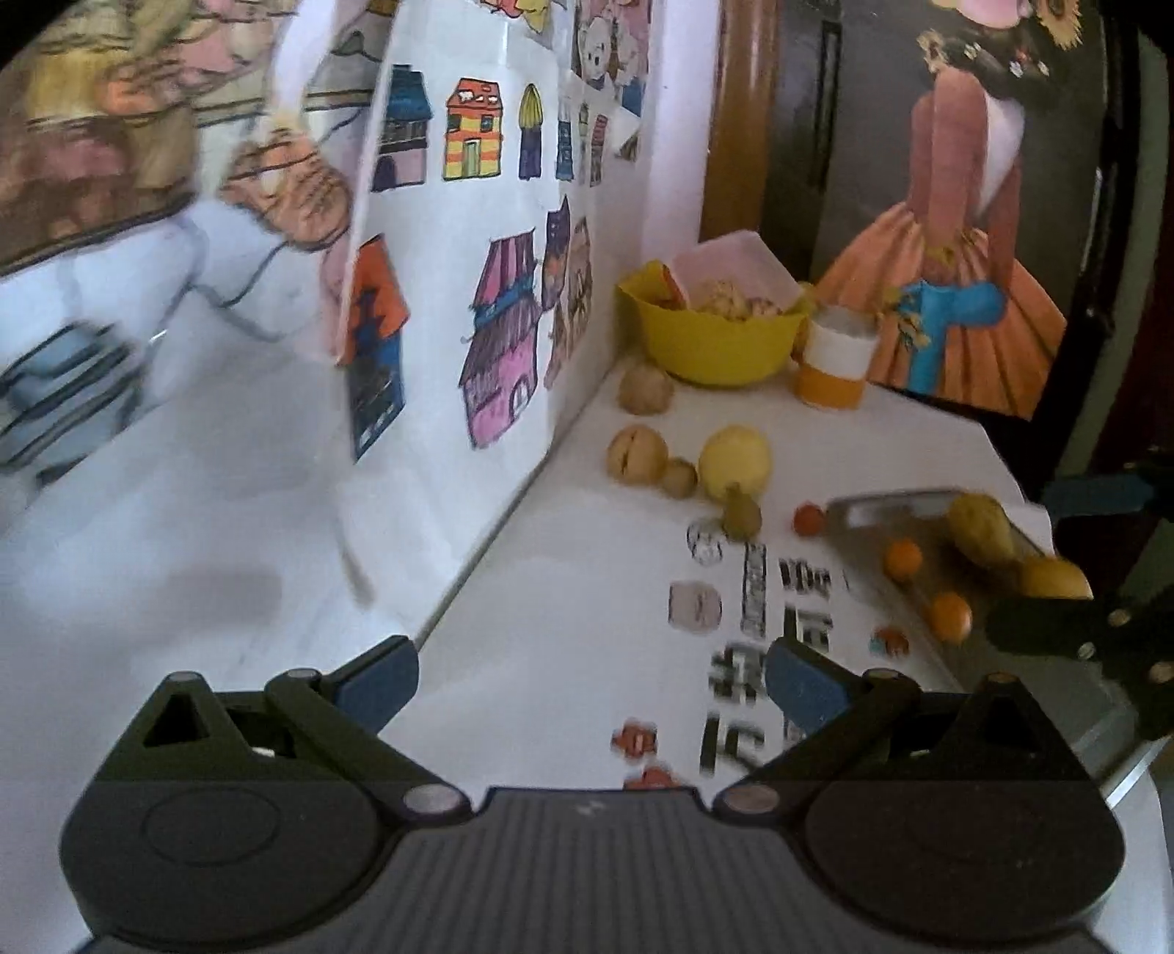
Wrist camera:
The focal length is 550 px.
In this picture, the tray near [878, 521] is positioned, with respect to the yellow bowl near [695, 346], to the right.
Vertical direction in the photo, the yellow bowl near [695, 346] to the tray near [878, 521]: down.
With respect to the brown fruit near [637, 455], the tray near [878, 521] is positioned to the right in the frame.
In this shot, the vertical image direction of the tray near [878, 521] with respect to the white-orange cup is down.
Horizontal move in the image needed to bring the brown fruit near [637, 455] to the white-orange cup: right.
